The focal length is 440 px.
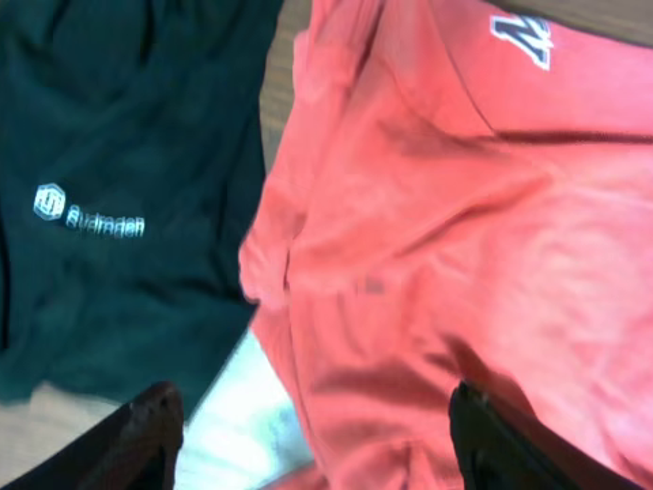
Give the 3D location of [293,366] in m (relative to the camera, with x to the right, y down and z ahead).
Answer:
(-0.026, 0.093, 0.337)

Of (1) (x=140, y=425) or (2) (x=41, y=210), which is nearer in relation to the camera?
(1) (x=140, y=425)

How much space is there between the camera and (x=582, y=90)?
1.027 feet

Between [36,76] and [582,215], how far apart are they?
0.407 metres

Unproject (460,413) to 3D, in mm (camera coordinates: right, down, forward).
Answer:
(28, 36, 94)

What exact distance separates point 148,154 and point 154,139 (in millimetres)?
11

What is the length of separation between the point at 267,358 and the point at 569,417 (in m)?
0.230

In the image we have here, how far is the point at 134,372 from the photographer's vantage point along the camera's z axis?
33.2 cm

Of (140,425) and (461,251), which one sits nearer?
(140,425)

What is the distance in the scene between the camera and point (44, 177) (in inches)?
11.53

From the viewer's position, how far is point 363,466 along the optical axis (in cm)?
32.1

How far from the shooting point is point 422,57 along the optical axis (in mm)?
316

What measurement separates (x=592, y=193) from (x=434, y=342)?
156 mm

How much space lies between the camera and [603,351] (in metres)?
0.327

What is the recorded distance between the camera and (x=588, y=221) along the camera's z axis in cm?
32.1

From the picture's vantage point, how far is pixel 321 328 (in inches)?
13.03

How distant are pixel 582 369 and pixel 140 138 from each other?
0.359m

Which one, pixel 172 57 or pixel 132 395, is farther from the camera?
pixel 132 395

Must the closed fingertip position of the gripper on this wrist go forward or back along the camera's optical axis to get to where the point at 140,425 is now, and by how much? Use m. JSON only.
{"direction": "back", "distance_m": 0.020}

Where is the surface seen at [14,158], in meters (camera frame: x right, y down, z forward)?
(-0.238, -0.066, 0.329)

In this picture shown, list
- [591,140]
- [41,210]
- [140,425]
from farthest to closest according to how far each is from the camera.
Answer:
[591,140] → [41,210] → [140,425]

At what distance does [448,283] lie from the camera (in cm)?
32.9

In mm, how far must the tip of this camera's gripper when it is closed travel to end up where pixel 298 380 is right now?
250

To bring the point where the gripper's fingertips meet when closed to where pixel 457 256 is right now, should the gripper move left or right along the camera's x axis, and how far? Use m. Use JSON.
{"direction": "right", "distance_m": 0.099}

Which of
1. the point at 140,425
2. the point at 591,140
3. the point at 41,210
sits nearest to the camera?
the point at 140,425

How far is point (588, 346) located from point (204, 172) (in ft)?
1.012

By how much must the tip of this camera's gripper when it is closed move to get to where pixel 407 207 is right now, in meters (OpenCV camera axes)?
(0.062, -0.061, 0.230)
